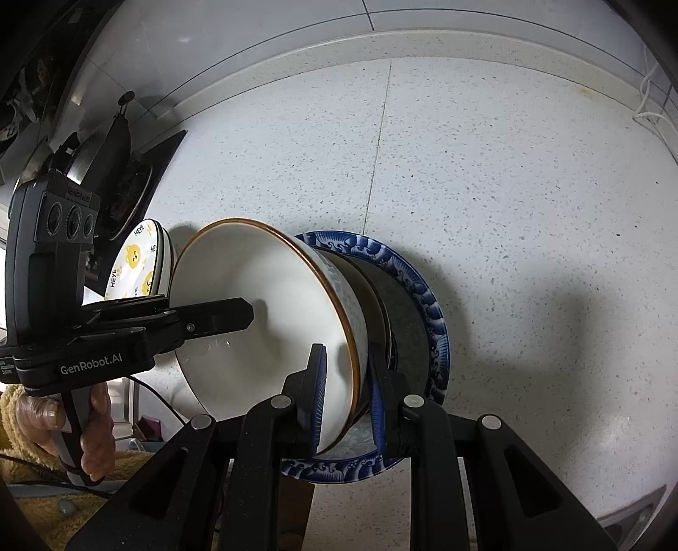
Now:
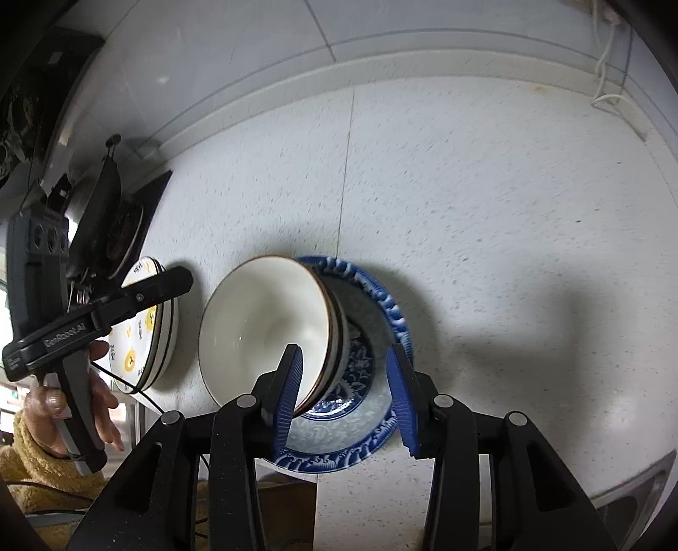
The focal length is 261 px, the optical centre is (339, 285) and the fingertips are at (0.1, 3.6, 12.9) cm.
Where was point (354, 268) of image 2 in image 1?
[389, 252]
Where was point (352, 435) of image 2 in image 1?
[364, 442]
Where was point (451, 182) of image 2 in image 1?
[494, 170]
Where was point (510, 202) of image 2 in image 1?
[555, 202]
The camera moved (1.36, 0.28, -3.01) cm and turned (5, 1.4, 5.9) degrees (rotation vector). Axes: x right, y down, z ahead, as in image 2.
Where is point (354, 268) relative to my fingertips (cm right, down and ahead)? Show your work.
In image 1: (389, 252)
Lens distortion: small
With the camera's turn undone = (389, 252) rotated by (-5, -1.4, -5.9) degrees = (380, 270)
Shift in x = 380 − 354 = 26 px
Pixels from centre = 380 − 339 = 41 px
Depth = (focal length × move right − pixels from centre × move ahead) / shift = (261 × 1.36 − 41 × (-3.01)) / 26 = (354.96 − (-123.41)) / 26 = 478.37 / 26 = 18.4 cm
Right of the camera = (x − centre x) × depth / focal length = (354 − 339) × 18.4 / 261 = 1.1 cm
Down from the camera = (y − centre y) × depth / focal length = (268 − 285) × 18.4 / 261 = -1.2 cm
From the fingertips = (right, down, depth) − fingertips = (1.1, -1.2, 18.4) − (0.1, 3.6, 12.9) = (1.0, -4.8, 5.5) cm
Would closing now pinch that exact spot? no
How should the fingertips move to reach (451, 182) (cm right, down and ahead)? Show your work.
In image 1: (494, 170)
Lens distortion: too large to triangulate
Estimated depth ≈ 23.7 cm
Right of the camera ≈ 11.5 cm
Down from the camera ≈ -10.7 cm
From the fingertips = (right, down, depth) − fingertips = (11.5, -10.7, 23.7) − (0.1, 3.6, 12.9) = (11.4, -14.3, 10.8) cm
Would closing now pinch that exact spot? no
